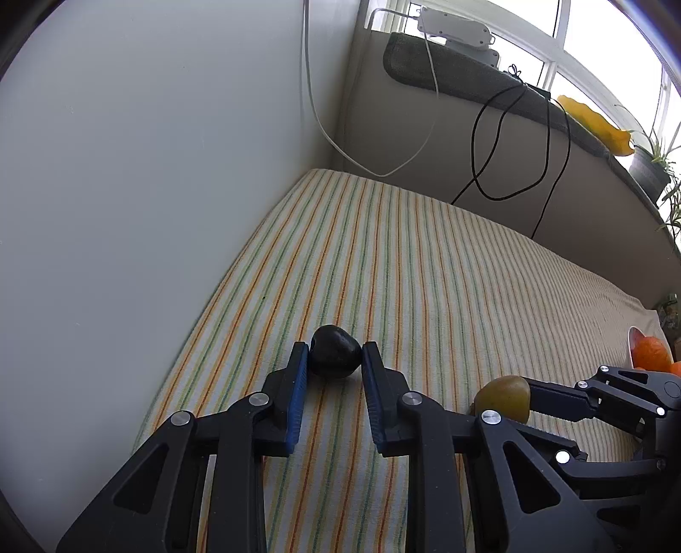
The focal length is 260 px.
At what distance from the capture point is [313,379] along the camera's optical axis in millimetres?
121

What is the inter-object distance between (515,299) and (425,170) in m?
0.252

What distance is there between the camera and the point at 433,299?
0.547ft

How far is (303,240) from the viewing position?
0.604ft

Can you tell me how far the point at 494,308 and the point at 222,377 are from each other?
0.187 m

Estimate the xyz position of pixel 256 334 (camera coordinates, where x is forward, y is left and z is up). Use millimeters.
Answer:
(132, 42, -28)

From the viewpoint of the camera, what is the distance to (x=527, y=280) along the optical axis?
200 millimetres

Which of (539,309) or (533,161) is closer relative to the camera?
(539,309)

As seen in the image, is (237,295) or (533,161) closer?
(237,295)

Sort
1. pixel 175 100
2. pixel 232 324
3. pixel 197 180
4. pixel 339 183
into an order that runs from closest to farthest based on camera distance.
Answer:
pixel 175 100 → pixel 197 180 → pixel 232 324 → pixel 339 183

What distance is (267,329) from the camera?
0.441ft

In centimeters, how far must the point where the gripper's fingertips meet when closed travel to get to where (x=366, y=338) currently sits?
2.0

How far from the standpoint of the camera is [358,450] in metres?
0.099

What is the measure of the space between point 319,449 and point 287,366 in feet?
0.136

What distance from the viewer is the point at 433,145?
329 mm

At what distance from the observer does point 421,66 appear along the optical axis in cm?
25.6

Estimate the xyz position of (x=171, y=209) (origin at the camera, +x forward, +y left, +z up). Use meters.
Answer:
(0.089, 0.067, 0.029)

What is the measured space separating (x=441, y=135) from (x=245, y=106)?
0.312m

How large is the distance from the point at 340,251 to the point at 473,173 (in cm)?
29.4

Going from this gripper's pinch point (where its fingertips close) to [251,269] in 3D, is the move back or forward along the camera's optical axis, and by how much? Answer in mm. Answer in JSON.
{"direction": "forward", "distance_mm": 30}

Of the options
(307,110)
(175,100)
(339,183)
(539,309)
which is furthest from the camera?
(339,183)

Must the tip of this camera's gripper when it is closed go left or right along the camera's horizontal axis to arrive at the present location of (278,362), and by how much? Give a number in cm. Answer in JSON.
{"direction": "left", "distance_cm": 2.8}

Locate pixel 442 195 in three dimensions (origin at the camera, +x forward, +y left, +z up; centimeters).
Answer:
(36.9, -16.7, 13.4)

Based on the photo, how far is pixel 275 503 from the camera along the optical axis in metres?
0.077

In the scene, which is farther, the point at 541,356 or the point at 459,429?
the point at 541,356

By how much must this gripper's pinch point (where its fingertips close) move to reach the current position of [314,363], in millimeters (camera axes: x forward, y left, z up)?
(-18, 9, -1)

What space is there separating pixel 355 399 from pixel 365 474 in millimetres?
38
